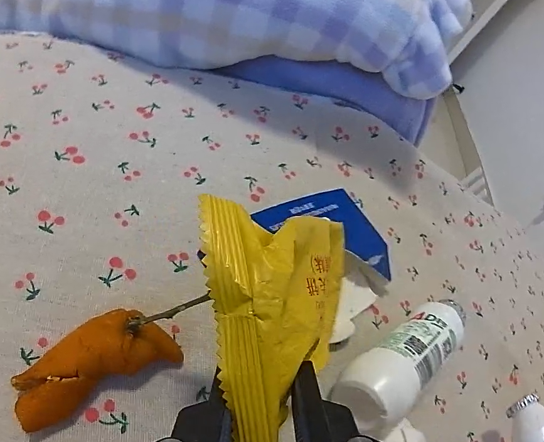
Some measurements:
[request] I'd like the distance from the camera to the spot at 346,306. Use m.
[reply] 0.209 metres
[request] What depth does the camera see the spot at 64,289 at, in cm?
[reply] 14.7 centimetres
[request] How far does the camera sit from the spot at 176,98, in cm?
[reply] 25.4 centimetres
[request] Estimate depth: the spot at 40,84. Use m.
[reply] 0.210 metres
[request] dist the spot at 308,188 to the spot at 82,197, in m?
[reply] 0.143 metres
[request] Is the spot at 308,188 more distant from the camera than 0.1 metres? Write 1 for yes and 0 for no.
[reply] 1
